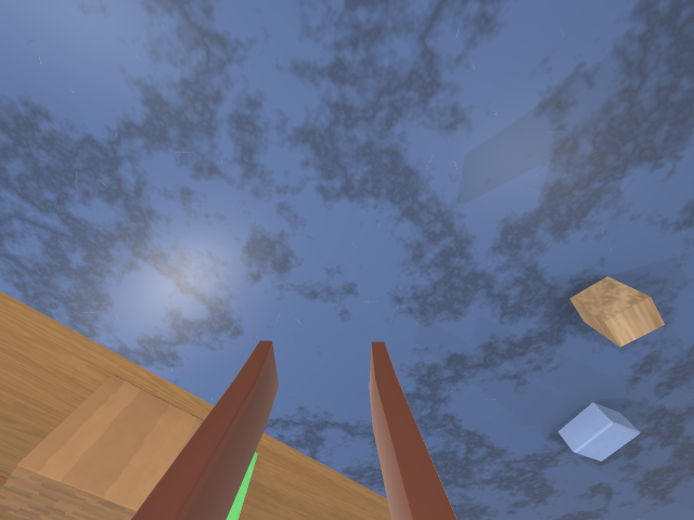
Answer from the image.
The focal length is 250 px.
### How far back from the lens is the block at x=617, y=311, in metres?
0.159 metres

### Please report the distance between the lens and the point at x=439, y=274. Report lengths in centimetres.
17.8 centimetres

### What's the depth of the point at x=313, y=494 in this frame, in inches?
59.7 inches

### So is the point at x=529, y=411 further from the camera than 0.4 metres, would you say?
no

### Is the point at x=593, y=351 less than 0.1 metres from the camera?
no

